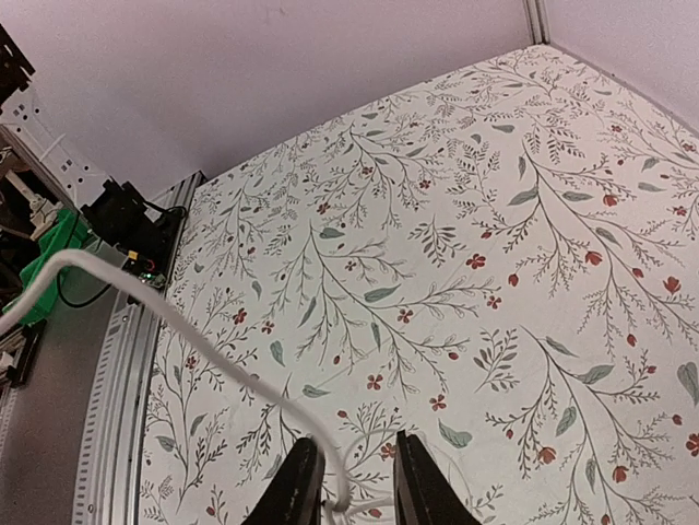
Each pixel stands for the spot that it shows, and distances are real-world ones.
The direct distance between point (111, 369) and point (145, 77) works out to 19.5 in.
Comparing point (111, 369) with point (238, 51), the object at greater depth is point (238, 51).
Looking through the camera, point (265, 279) is about 16.2 in away.
Along the camera's viewing axis, point (343, 316) is 13.2 in out.
Point (238, 51) and point (265, 279) are 16.4 in apart.
